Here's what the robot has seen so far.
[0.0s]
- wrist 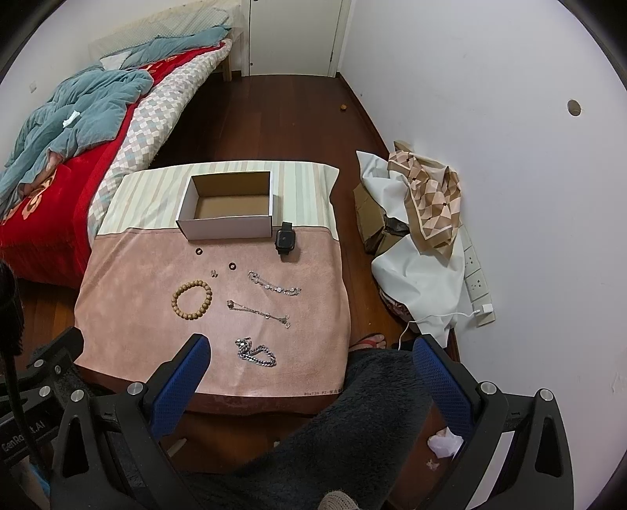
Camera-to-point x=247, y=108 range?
1445 millimeters

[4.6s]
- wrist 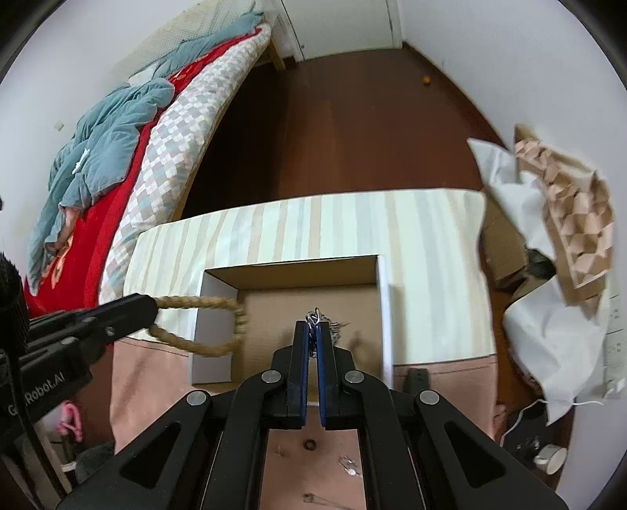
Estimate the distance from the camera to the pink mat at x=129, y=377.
287 millimeters

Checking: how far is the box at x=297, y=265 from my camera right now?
213 millimeters

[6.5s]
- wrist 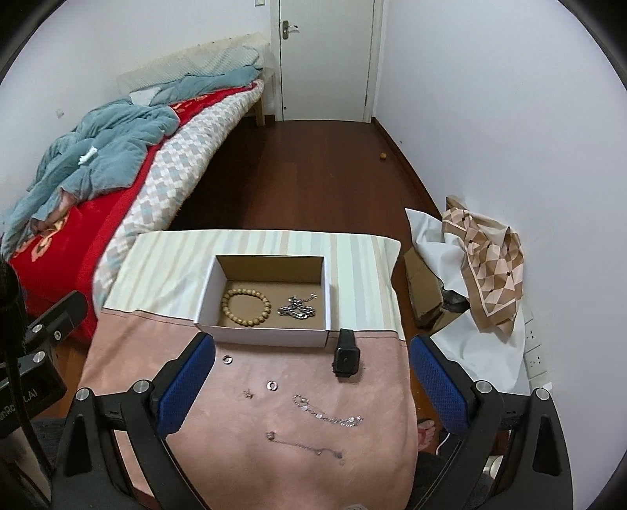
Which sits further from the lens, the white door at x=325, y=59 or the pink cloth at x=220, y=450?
the white door

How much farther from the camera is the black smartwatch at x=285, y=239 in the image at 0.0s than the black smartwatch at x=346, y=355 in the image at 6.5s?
129 millimeters

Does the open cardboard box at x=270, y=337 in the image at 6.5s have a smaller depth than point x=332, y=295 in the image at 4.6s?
no

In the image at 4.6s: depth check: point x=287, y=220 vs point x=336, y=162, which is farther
point x=336, y=162

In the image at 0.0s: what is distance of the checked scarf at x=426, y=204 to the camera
785 millimeters

